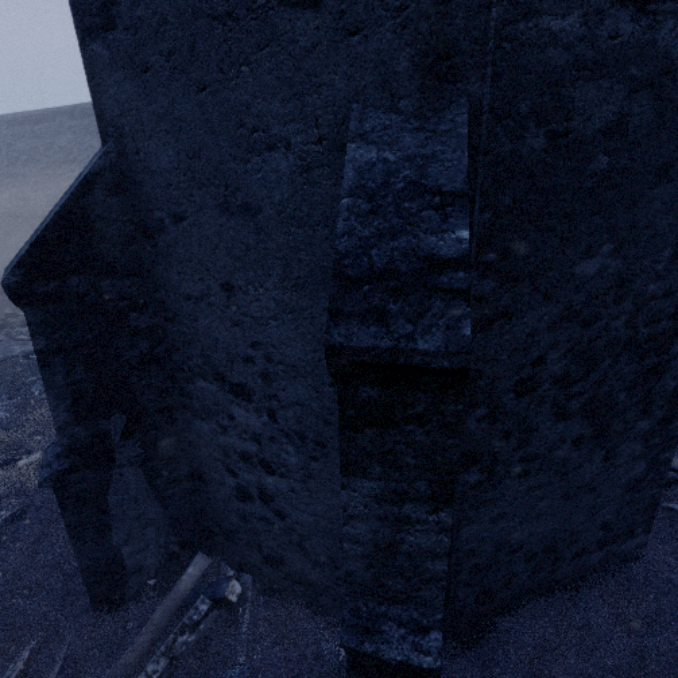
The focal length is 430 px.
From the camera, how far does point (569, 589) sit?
4823mm

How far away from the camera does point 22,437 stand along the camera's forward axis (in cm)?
842

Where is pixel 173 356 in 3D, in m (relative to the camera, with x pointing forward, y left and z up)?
(4.44, 1.66, -0.18)

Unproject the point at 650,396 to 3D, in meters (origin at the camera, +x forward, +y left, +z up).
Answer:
(4.09, -3.07, -0.57)

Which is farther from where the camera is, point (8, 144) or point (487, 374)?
point (8, 144)

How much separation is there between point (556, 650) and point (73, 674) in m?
4.76

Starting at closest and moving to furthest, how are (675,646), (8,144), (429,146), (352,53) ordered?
1. (429,146)
2. (352,53)
3. (675,646)
4. (8,144)

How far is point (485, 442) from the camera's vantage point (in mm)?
3519

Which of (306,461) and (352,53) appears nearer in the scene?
(352,53)

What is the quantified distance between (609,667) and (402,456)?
3.88 meters

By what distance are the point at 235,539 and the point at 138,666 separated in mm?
1394

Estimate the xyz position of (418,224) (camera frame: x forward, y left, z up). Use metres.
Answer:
(2.20, -0.41, 0.59)

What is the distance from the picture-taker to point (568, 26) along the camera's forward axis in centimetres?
255

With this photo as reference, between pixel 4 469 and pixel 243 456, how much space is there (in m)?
5.55

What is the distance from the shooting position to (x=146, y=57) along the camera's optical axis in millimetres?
3319

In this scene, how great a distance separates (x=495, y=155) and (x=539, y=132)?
14.0 inches

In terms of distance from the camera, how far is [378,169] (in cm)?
240

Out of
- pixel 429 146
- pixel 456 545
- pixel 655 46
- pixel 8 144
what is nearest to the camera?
pixel 429 146

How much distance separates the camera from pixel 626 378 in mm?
3864

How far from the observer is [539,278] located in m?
3.12

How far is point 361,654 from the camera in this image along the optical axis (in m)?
2.54

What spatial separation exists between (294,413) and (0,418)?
8.65m

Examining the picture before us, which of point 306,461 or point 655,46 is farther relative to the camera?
point 306,461
